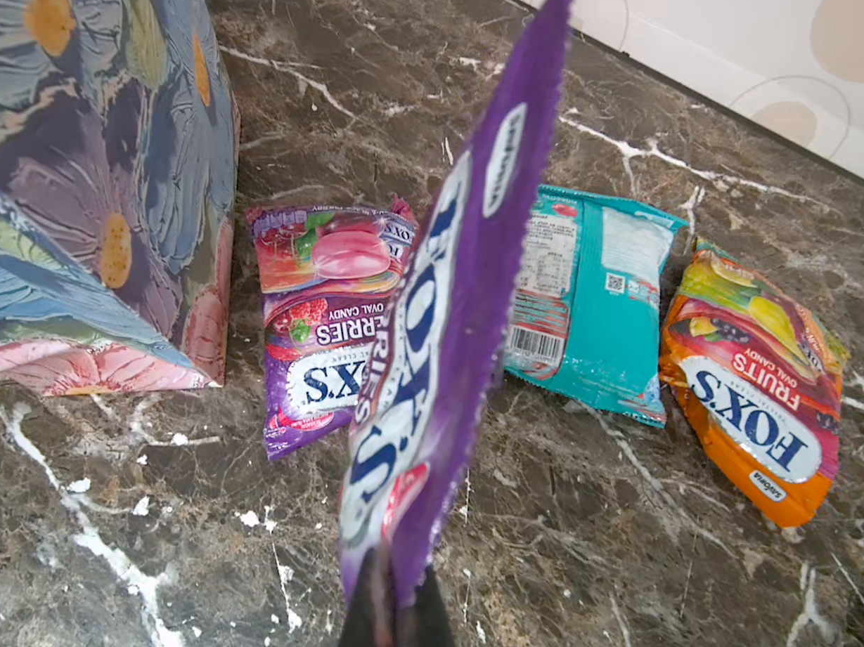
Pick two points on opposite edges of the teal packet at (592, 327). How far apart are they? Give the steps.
Actual size: about 15.0 cm
Endpoints: (582, 402), (612, 197)
Apparent size = sqrt((612 - 582)^2 + (402 - 197)^2) = 207 px
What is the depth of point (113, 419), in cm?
29.4
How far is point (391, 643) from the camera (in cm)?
6.9
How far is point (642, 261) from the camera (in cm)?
32.4
